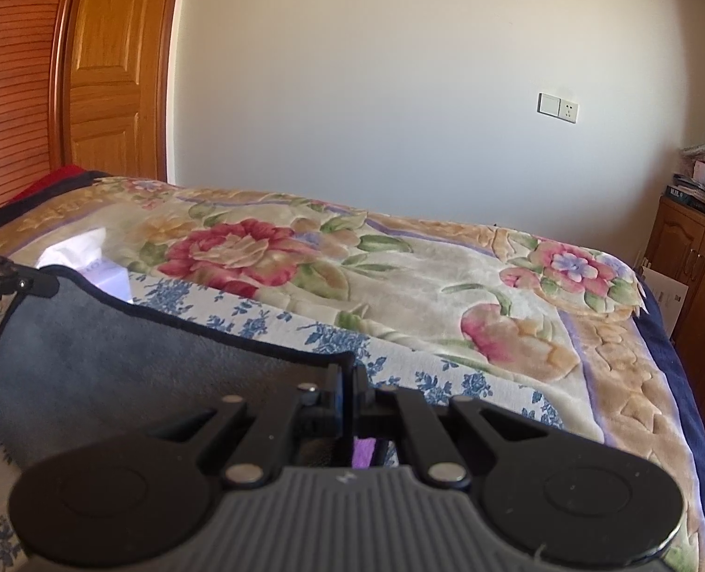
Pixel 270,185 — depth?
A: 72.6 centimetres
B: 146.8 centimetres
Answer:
B: 146.8 centimetres
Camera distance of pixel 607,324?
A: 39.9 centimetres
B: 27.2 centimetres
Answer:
A: 39.9 centimetres
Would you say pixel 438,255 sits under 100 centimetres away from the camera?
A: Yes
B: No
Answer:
A: Yes
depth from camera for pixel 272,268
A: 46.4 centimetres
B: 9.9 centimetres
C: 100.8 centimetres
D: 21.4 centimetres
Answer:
A: 46.4 centimetres
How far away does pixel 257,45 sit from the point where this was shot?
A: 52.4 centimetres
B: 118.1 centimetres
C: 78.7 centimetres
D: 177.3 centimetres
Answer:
B: 118.1 centimetres
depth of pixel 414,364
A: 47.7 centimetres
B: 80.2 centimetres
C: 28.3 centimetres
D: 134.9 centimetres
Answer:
C: 28.3 centimetres
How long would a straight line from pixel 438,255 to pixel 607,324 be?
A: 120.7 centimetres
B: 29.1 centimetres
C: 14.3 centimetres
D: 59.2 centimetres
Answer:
B: 29.1 centimetres
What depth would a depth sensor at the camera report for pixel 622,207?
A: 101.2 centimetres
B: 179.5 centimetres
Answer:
A: 101.2 centimetres
